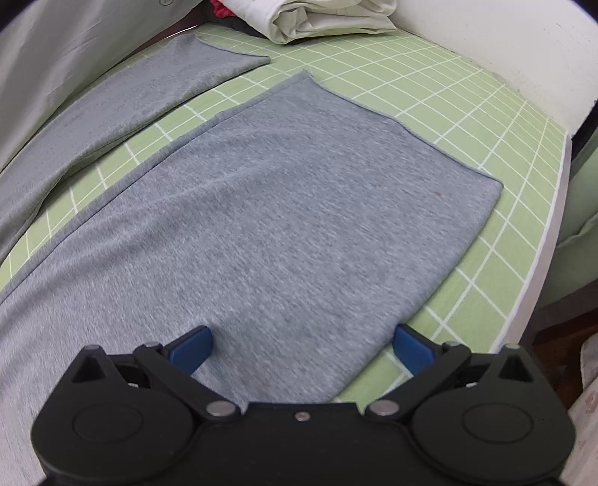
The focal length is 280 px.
Measured in 3D, the distance from the spot at <435, 160> to the spot at <113, 196> is 27.8 cm.
Measured in 3D, the distance from the spot at <269, 465> to the spot at <244, 287> is 13.0 cm.
Measured in 3D, the distance from the spot at <96, 96> to the spot at <127, 153> is 24.5 cm.
The spot at <435, 160> appears at a camera distance of 21.1 cm.
With the spot at <269, 465> set to zero depth, the spot at <113, 196> sits at 15.2 cm.
